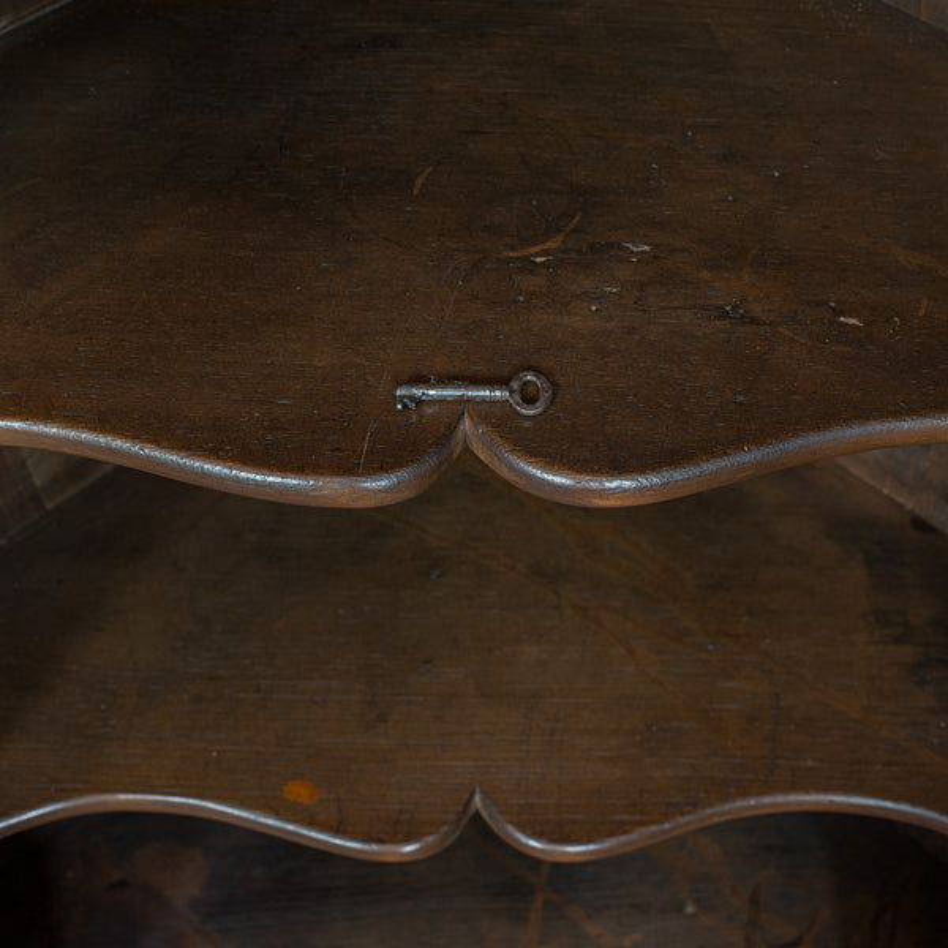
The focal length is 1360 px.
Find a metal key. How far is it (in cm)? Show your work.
Location: (514, 392)
Edge pixels: (395, 394), (552, 392)
Apparent size = √((552 − 395)² + (394 − 392)²) = 157 px
Physical size ≈ 6.4 cm
Distance from the camera = focal length × physical size ÷ apparent size = 1360 × 6.4 ÷ 157 = 55.4 cm
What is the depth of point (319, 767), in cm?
75.5
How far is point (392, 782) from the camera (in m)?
0.747
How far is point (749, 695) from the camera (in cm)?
78.8
